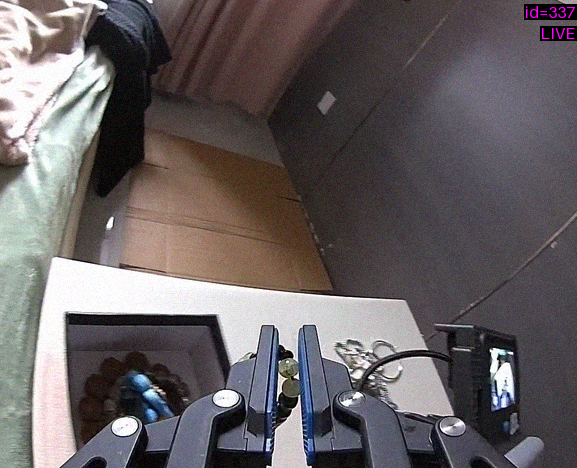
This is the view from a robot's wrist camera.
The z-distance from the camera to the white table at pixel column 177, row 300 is 27 centimetres.
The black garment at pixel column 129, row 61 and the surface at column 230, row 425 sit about 75 centimetres from each other.
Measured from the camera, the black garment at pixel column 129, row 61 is 58 centimetres away.
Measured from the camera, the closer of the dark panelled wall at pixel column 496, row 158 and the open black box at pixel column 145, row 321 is the open black box.
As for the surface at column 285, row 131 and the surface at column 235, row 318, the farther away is the surface at column 285, row 131.
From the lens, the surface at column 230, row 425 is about 7 centimetres away.
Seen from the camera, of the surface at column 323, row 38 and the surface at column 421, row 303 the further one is the surface at column 323, row 38.
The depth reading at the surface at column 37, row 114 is 29 centimetres.
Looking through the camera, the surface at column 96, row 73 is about 46 centimetres away.
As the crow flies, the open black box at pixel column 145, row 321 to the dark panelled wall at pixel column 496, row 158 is 81 centimetres.
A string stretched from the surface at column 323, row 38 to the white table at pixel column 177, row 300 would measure 154 centimetres.
